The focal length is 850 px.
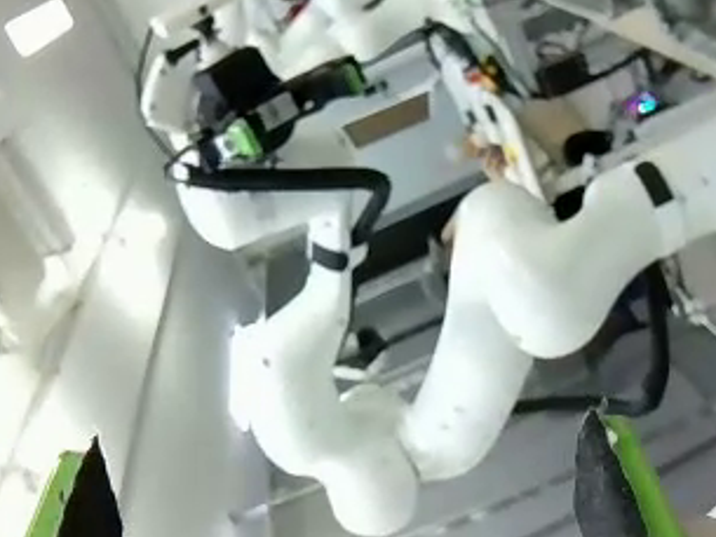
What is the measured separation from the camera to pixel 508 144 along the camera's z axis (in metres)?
2.496

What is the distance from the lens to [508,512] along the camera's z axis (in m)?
3.615

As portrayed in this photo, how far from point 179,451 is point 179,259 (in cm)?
139.1

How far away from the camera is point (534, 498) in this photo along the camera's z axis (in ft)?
11.939

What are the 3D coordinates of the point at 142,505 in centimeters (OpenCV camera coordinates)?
(-81.3, 91.0, 312.4)

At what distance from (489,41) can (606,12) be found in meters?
1.613

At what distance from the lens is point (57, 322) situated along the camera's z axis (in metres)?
3.059

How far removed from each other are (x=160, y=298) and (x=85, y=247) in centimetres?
59.8

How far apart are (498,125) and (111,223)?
2.206 meters

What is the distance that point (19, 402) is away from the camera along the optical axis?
8.639 feet

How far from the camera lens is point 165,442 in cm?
355.1

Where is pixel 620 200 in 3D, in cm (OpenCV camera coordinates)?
(27.5, -6.9, 86.9)

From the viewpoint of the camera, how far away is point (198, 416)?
402.4cm

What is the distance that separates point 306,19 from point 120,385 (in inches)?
68.14

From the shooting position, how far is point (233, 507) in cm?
392.5

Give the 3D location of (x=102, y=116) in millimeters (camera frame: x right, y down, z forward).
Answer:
(-1416, -842, 4571)

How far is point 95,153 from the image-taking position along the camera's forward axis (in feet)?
13.893

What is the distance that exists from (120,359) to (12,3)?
1950 millimetres
